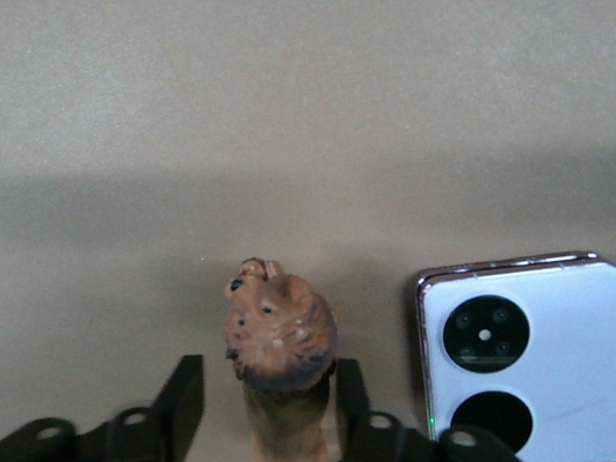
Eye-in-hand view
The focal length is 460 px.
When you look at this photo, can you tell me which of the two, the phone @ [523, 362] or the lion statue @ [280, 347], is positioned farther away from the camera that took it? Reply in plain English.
The phone.
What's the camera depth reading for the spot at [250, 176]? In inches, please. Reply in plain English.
The spot at [250, 176] sits about 7.1 in away.
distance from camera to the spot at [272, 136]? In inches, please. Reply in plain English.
It's roughly 7.0 in from the lens.
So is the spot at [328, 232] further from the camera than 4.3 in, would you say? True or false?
True.
